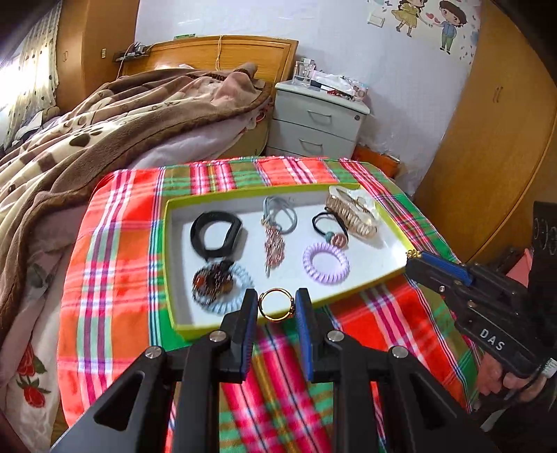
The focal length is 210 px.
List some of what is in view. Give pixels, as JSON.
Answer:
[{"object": "ring", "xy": [276, 304]}]

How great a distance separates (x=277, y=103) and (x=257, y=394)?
0.937 meters

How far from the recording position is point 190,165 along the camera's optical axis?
1.049ft

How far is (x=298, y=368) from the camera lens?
15.6 cm

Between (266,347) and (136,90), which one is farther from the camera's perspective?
(136,90)

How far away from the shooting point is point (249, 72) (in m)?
0.707

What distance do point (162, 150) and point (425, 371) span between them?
53.8 cm

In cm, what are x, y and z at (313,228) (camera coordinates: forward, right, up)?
(26.9, 4.8, 1.4)

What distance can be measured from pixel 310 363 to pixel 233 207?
8.47 inches

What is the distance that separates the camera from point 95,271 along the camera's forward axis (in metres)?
0.169

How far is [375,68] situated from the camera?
0.845 meters

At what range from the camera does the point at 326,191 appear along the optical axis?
295 mm

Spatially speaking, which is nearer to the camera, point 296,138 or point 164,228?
point 164,228

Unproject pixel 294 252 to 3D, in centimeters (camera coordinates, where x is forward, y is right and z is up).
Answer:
(23.7, 2.1, -1.4)

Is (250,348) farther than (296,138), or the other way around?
(296,138)

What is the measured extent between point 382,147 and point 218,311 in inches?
50.27

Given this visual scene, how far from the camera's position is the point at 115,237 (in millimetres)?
202

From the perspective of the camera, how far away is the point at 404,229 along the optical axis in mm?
309
